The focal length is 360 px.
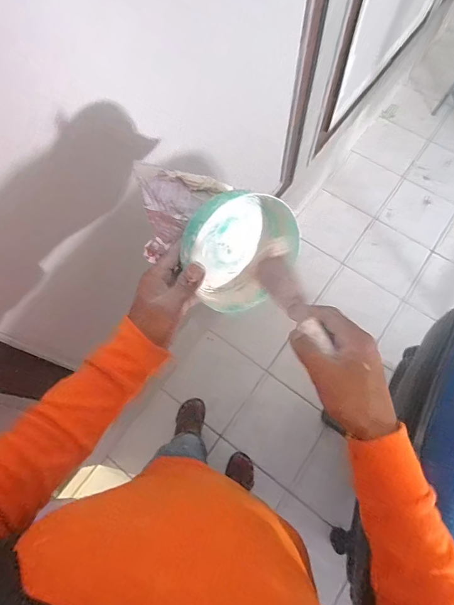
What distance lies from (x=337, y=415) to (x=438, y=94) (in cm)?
226.5

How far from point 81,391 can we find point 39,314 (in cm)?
22.4

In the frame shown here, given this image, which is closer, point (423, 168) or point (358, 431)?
point (358, 431)

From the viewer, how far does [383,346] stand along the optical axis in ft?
4.86

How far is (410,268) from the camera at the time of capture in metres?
1.51

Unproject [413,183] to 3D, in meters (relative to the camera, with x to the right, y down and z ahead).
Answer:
(0.923, -0.589, 1.732)

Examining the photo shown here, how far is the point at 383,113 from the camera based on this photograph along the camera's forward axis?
1.94 meters

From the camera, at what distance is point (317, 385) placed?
1.115 feet

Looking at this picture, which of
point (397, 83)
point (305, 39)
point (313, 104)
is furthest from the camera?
point (397, 83)

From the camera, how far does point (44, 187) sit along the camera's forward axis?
0.46m

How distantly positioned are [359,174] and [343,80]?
0.76 metres

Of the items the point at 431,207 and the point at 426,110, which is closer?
the point at 431,207

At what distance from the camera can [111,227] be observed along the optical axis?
581 millimetres

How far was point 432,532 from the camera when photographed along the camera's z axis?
11.74 inches

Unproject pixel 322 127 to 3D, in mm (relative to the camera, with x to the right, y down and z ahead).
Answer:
(328, -596, 1199)

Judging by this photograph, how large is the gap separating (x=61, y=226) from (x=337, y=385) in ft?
1.40

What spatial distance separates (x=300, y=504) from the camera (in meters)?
1.25

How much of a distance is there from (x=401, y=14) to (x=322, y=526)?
5.759 feet

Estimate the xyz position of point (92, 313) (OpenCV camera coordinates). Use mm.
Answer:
(-236, 19, 639)

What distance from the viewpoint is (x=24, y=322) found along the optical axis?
55.4 centimetres

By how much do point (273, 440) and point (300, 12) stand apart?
1.29 meters

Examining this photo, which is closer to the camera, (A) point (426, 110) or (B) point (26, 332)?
(B) point (26, 332)

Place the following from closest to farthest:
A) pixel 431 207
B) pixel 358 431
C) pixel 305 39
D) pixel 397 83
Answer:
pixel 358 431 → pixel 305 39 → pixel 431 207 → pixel 397 83
